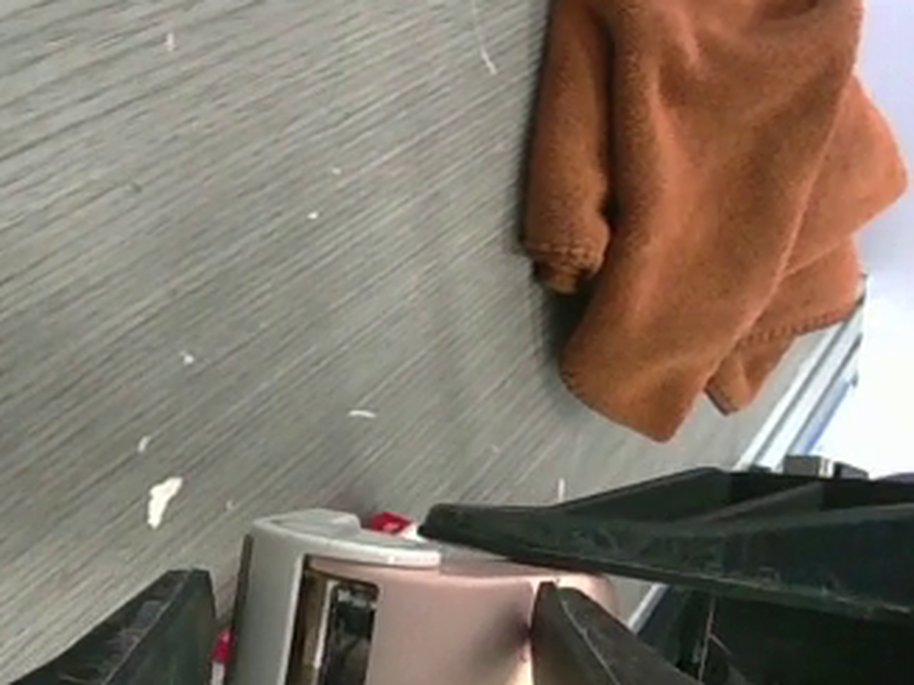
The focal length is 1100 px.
With 50cm more along my pointing direction, would I still be short of the rust-brown cloth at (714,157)?
no
The rust-brown cloth, left or right of the fingertips, and how much in centimeters? A rough figure will do.
9 to the right
